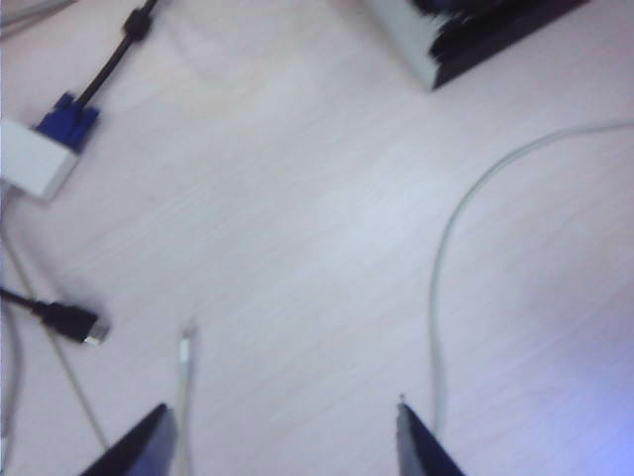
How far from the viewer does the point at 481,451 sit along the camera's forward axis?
29.0 centimetres

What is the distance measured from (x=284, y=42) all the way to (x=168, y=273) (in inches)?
7.86

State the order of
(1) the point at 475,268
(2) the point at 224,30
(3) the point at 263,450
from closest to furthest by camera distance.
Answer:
(3) the point at 263,450, (1) the point at 475,268, (2) the point at 224,30

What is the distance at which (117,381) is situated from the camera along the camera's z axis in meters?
0.299

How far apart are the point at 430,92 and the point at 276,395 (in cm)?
24.8

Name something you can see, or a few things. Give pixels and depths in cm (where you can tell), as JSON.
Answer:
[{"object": "black plug", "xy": [75, 321], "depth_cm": 29.5}, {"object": "cable", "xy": [441, 250]}, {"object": "blue plug", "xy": [67, 123], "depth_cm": 32.6}]

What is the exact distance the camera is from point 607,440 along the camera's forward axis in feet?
0.956

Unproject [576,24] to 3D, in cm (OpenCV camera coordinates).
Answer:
(20.0, -17.2, 36.0)

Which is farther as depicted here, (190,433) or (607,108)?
(607,108)

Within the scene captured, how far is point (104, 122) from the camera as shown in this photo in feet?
1.121

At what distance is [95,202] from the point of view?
0.328 m

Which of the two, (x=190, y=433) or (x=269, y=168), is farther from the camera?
(x=269, y=168)

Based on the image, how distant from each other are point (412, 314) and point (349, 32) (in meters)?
0.226

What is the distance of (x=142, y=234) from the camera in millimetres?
322

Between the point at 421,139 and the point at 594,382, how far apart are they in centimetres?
20.4

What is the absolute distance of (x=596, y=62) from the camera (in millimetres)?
353

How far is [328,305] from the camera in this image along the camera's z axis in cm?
31.1

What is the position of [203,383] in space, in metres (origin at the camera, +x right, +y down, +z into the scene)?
(-0.081, 0.096, 0.299)
